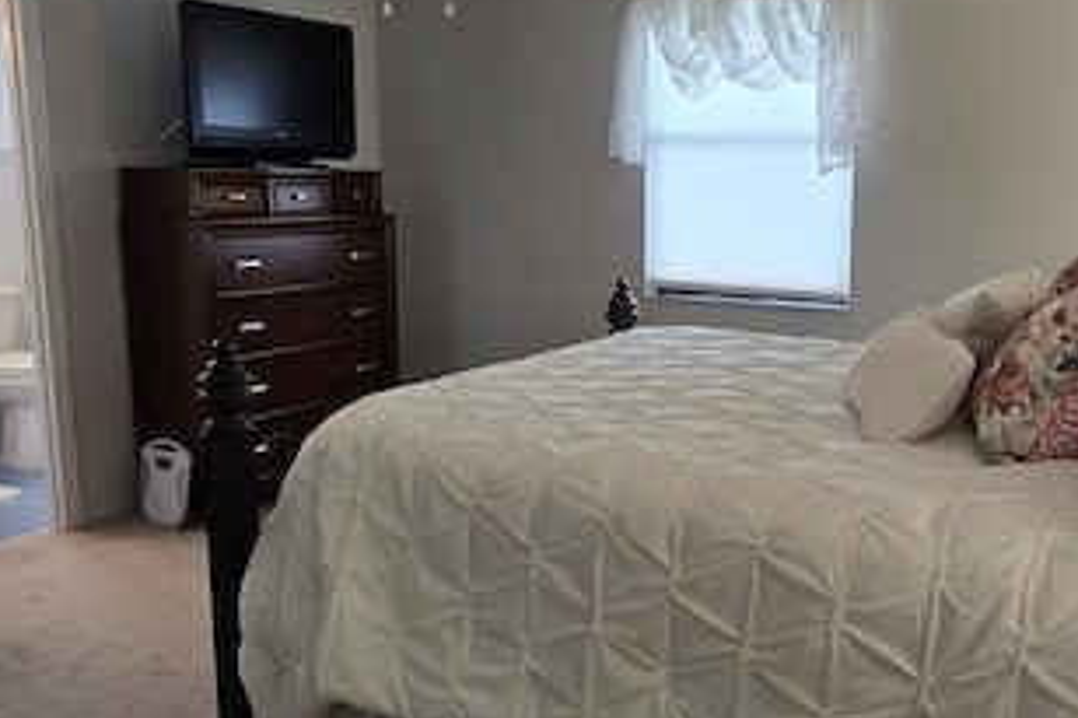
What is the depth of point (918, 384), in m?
2.02
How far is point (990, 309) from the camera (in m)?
2.20
